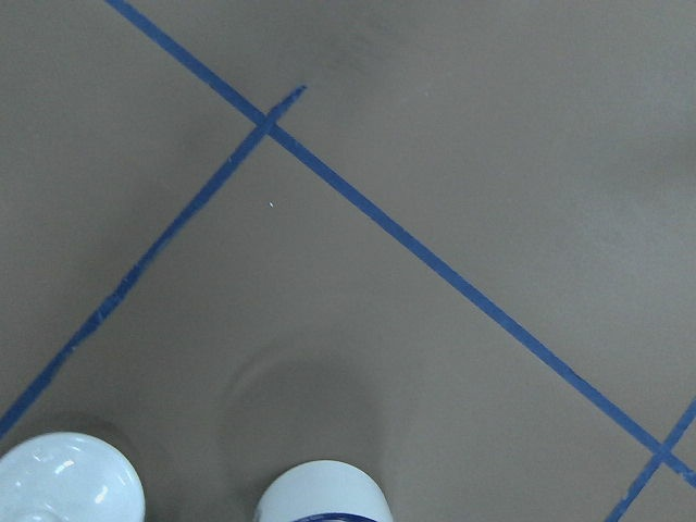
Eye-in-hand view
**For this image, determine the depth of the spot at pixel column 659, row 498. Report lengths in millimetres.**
approximately 384 mm

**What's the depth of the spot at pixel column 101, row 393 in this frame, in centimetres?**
approximately 35 cm

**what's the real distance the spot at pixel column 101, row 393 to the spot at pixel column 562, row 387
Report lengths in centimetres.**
approximately 33 cm

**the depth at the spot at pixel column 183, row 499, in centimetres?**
approximately 35 cm

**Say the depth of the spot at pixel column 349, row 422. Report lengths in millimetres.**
approximately 364 mm

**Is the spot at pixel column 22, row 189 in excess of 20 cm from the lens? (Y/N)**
Y

